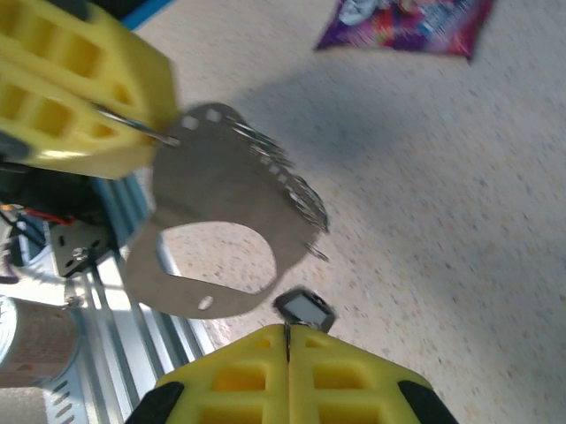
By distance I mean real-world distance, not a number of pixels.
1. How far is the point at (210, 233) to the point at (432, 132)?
223 mm
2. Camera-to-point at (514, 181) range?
264 mm
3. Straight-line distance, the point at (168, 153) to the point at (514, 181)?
263 mm
